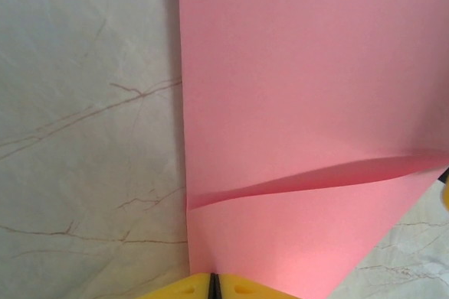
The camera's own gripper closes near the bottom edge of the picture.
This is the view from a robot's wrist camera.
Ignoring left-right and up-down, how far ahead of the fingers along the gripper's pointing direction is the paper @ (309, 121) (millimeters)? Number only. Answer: 20
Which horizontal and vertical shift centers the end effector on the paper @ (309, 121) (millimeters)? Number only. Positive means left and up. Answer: -28, 47
